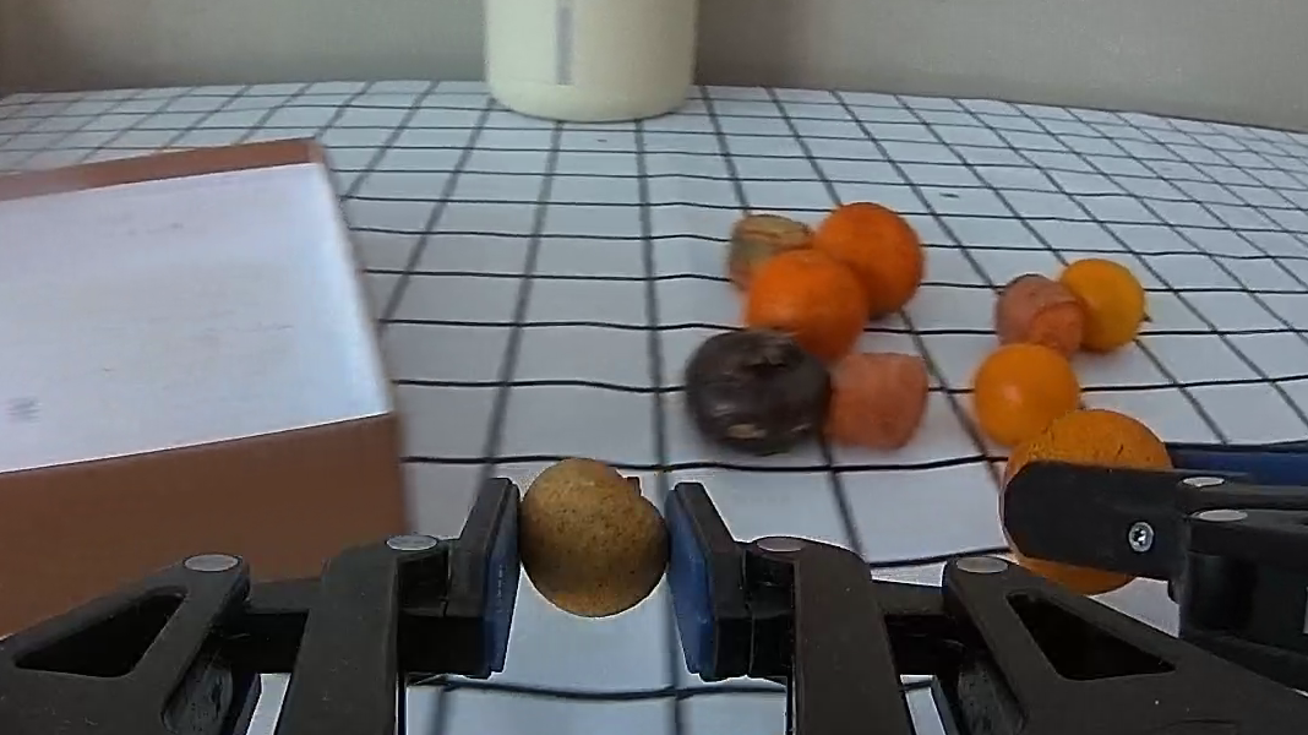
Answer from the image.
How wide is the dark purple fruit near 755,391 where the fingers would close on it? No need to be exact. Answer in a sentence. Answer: A gripper closing on the dark purple fruit near 755,391 needs an opening of about 4 cm.
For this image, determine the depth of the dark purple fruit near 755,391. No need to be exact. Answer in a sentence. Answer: Looking through the camera, the dark purple fruit near 755,391 is about 24 cm away.
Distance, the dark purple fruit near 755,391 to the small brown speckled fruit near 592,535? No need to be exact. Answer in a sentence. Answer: The dark purple fruit near 755,391 and the small brown speckled fruit near 592,535 are 12 cm apart.
